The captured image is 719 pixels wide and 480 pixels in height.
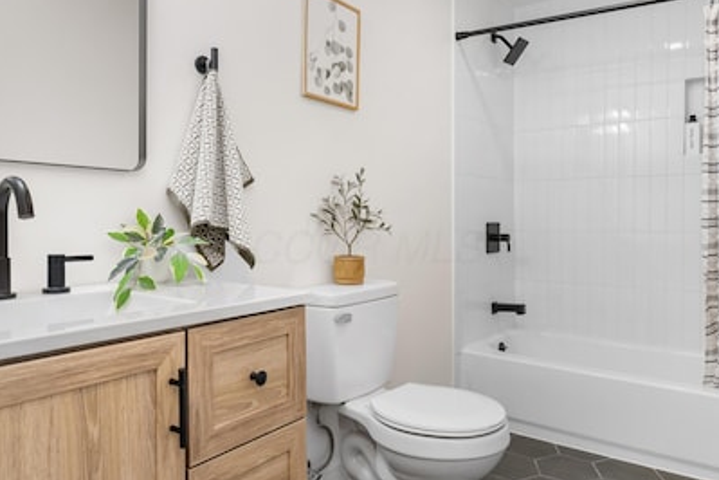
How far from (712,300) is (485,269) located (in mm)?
1119

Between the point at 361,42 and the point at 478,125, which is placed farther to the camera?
the point at 478,125

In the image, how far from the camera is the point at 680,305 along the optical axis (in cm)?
301

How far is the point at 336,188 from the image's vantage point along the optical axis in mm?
2154

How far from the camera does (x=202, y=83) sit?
1631 mm

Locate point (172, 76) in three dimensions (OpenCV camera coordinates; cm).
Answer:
(-52, -45, 156)

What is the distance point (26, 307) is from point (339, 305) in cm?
89

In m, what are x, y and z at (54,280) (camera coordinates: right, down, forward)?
(-0.66, 0.09, 1.22)

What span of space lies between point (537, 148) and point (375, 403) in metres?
2.25

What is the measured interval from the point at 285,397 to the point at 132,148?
758 mm

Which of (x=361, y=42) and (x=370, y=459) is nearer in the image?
(x=370, y=459)

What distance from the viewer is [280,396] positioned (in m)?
1.24

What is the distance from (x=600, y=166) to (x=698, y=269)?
0.77 meters

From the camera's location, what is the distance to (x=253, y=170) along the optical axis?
5.97 feet

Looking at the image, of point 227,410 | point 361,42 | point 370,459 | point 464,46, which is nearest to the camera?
point 227,410

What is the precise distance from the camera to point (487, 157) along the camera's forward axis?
10.6ft

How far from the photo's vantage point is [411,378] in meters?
2.55

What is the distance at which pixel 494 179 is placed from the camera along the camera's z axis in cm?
331

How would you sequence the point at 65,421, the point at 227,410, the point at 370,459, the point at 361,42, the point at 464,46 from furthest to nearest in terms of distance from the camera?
1. the point at 464,46
2. the point at 361,42
3. the point at 370,459
4. the point at 227,410
5. the point at 65,421

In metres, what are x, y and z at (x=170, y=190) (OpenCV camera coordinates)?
(-0.52, -0.14, 1.56)

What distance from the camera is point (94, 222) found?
139cm

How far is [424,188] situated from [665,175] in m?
1.42

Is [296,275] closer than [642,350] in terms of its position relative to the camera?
Yes
